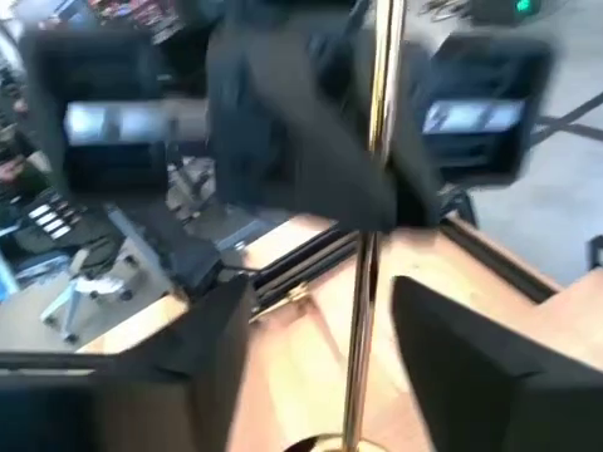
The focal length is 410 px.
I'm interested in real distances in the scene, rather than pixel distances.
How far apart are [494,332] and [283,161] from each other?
0.238ft

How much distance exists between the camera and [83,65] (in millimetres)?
131

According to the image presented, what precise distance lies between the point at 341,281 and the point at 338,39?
537mm

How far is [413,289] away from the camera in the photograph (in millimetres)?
95

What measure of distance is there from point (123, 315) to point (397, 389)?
7.372ft

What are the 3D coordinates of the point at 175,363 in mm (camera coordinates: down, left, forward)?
(21, 19, 61)

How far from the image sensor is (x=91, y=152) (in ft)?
0.472

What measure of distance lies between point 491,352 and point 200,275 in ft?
1.840

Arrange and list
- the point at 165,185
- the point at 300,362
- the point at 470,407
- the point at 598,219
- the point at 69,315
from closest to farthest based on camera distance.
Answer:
1. the point at 470,407
2. the point at 165,185
3. the point at 300,362
4. the point at 598,219
5. the point at 69,315

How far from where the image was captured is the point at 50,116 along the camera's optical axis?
13.0cm

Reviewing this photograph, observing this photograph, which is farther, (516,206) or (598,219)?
(516,206)

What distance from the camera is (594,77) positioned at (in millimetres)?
2186

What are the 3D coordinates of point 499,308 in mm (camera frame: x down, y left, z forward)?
(100, -240, 501)

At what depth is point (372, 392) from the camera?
0.489 meters

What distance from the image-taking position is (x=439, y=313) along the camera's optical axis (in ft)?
0.269

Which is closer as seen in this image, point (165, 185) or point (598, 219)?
point (165, 185)

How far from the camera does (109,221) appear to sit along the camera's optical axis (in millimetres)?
1904

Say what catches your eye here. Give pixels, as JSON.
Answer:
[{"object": "stem", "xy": [371, 239]}]
